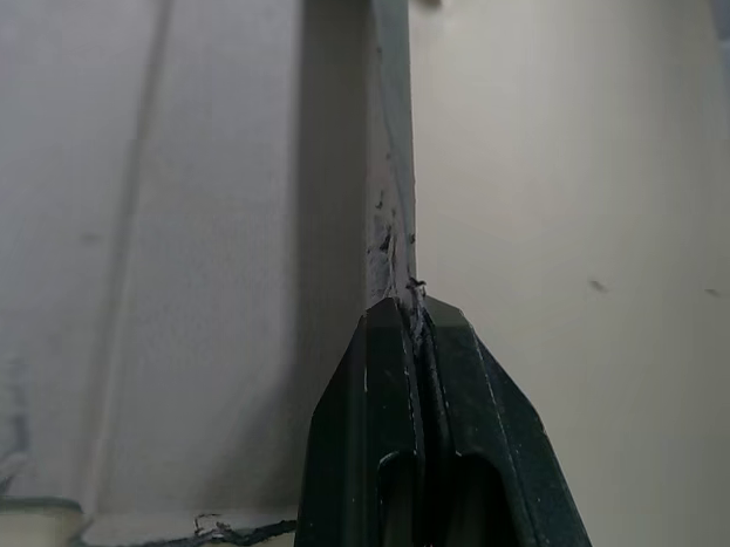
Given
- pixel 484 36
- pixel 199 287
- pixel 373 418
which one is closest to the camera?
pixel 373 418

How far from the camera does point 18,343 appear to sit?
10.0 cm

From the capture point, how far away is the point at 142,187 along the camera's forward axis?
11.9cm

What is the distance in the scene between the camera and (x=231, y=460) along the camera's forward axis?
98 mm

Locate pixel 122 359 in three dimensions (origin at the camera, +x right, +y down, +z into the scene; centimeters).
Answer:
(-5.4, 1.9, 10.2)

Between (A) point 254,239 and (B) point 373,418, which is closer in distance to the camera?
(B) point 373,418

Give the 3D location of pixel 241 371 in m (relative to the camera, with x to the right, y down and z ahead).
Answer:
(-0.028, 0.022, 0.106)

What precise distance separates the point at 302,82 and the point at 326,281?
0.06m

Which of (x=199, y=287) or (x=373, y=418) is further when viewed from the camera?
(x=199, y=287)

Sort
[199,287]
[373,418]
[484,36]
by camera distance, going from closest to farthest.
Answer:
[373,418], [199,287], [484,36]

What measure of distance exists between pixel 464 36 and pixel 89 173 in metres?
0.12

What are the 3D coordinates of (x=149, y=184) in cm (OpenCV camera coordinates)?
(-5.6, -2.3, 12.0)

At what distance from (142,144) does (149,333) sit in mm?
52

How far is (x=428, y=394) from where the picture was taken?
0.218 feet

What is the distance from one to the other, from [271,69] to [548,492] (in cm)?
12.8

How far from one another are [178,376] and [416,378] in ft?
0.20

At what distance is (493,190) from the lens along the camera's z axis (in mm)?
136

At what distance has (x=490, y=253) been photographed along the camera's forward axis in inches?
5.10

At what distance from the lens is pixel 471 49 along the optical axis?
0.489ft

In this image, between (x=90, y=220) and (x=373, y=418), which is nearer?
(x=373, y=418)

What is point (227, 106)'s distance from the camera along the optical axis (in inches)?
5.15

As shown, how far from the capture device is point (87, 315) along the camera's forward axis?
10.5 centimetres

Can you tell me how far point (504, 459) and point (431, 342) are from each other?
0.79 inches
